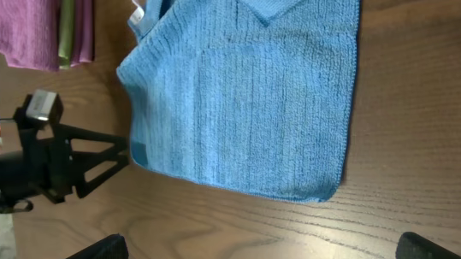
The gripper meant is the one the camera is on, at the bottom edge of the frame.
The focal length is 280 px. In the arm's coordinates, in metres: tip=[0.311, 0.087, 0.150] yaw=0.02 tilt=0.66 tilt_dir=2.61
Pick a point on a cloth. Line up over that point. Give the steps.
Cloth: pixel (237, 71)
Going straight down, the gripper lands at: (366, 178)
Offset right in the image ≈ -0.132 m
Offset up in the image ≈ 0.099 m
Image right, in the arm's axes = (cos(yaw), sin(yaw)) = (cos(0.02), sin(0.02)) = (1.000, 0.020)
Image up, in the arm's axes = (-sin(yaw), cos(yaw)) = (-0.020, 1.000)
Move = offset right * image right + offset up * image up = -0.132 * (1.000, 0.020) + 0.099 * (-0.020, 1.000) = (-0.134, 0.096) m
New position = tip + move = (0.311, 0.087) + (-0.134, 0.096) = (0.177, 0.183) m
Length of the move = sqrt((-0.134)^2 + 0.096^2) = 0.165 m
Lined up already (within 0.02 m)? 0.165 >= 0.02, so no
